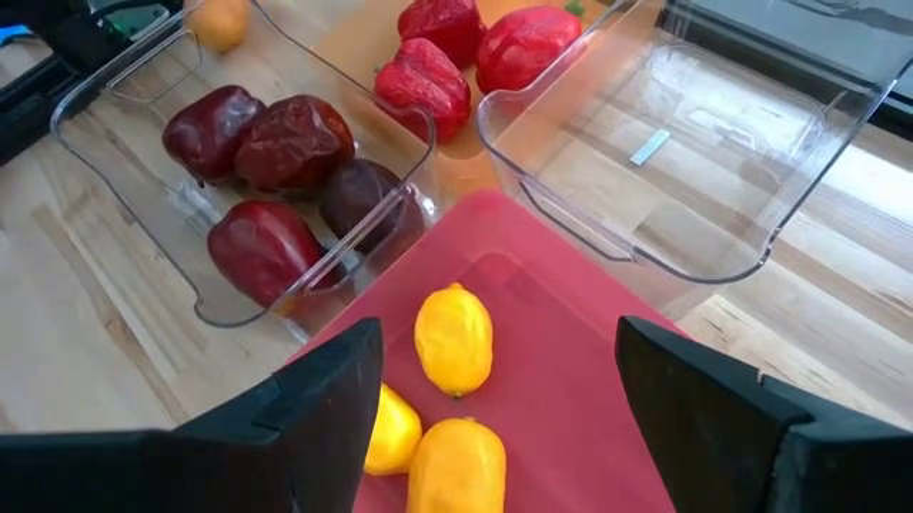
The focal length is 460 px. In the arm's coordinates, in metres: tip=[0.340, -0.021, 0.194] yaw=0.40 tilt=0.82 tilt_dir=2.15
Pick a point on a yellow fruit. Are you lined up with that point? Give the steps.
Yellow fruit: pixel (454, 321)
Going straight down, the gripper lands at: (542, 425)
Offset right in the picture: about -0.046 m
Offset up in the picture: about 0.054 m
Picture right, in the arm's axes = (cos(yaw), sin(yaw)) = (cos(0.40), sin(0.40)) = (0.921, 0.389)
Picture up, in the arm's axes = (-sin(yaw), cos(yaw)) = (-0.389, 0.921)
Move = offset right * picture right + offset up * picture up = -0.046 * (0.921, 0.389) + 0.054 * (-0.389, 0.921) = (-0.063, 0.032) m
Target = tip + move = (0.340, -0.021) + (-0.063, 0.032) = (0.277, 0.011) m
Length of the move = sqrt((-0.063)^2 + 0.032^2) = 0.071 m
Lined up (within 0.02 m)? 0.071 >= 0.02, so no
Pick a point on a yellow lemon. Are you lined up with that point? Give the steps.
Yellow lemon: pixel (397, 425)
Going straight down, the gripper lands at: (542, 425)
Offset right in the picture: about -0.081 m
Offset up in the picture: about -0.004 m
Picture right, in the arm's axes = (cos(yaw), sin(yaw)) = (cos(0.40), sin(0.40)) = (0.921, 0.389)
Picture up, in the arm's axes = (-sin(yaw), cos(yaw)) = (-0.389, 0.921)
Move = offset right * picture right + offset up * picture up = -0.081 * (0.921, 0.389) + (-0.004) * (-0.389, 0.921) = (-0.073, -0.035) m
Target = tip + move = (0.340, -0.021) + (-0.073, -0.035) = (0.267, -0.056) m
Length of the move = sqrt((-0.073)^2 + (-0.035)^2) = 0.081 m
Lined up (within 0.02 m)? 0.081 >= 0.02, so no
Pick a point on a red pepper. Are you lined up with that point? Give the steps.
Red pepper: pixel (420, 80)
Going straight down, the gripper lands at: (542, 425)
Offset right in the picture: about -0.074 m
Offset up in the picture: about 0.241 m
Picture right, in the arm's axes = (cos(yaw), sin(yaw)) = (cos(0.40), sin(0.40)) = (0.921, 0.389)
Picture up, in the arm's axes = (-sin(yaw), cos(yaw)) = (-0.389, 0.921)
Move = offset right * picture right + offset up * picture up = -0.074 * (0.921, 0.389) + 0.241 * (-0.389, 0.921) = (-0.162, 0.193) m
Target = tip + move = (0.340, -0.021) + (-0.162, 0.193) = (0.178, 0.172) m
Length of the move = sqrt((-0.162)^2 + 0.193^2) = 0.252 m
Lined up (within 0.02 m)? 0.252 >= 0.02, so no
